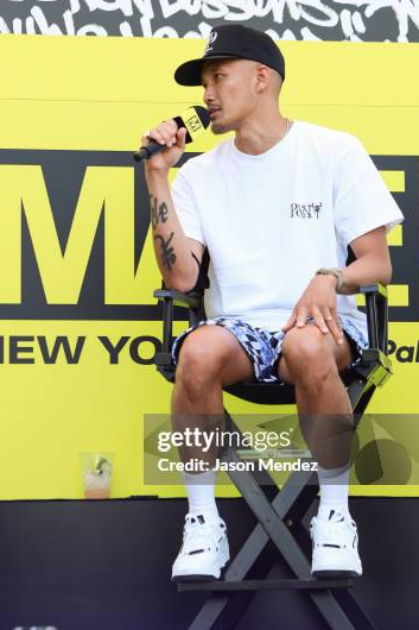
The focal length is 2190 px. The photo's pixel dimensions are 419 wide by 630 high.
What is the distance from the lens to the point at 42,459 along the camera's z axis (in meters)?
6.39

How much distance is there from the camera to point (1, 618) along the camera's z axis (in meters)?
5.31

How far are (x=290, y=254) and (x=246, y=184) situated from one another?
30 centimetres

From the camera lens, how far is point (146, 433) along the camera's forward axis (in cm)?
640

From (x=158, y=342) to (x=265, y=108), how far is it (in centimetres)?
112

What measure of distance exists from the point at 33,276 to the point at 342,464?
1.89 metres

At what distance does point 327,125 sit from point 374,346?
189 cm

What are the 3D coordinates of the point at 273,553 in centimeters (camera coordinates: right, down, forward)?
(15, 54, 501)

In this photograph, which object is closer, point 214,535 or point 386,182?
point 214,535

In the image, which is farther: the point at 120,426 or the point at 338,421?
the point at 120,426

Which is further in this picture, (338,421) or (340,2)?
(340,2)

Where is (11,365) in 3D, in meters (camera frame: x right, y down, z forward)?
(-0.58, 0.15, 6.44)

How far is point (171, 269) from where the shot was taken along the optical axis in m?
5.47

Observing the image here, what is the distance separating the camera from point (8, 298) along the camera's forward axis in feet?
21.3

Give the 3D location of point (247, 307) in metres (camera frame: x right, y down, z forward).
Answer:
(0.09, -0.02, 5.43)

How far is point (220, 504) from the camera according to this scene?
5409 mm

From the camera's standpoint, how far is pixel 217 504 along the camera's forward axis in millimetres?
5402

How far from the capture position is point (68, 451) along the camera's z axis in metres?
6.41

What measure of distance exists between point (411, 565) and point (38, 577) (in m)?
0.93

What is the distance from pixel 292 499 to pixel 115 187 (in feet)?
6.21

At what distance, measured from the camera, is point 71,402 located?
21.2 ft
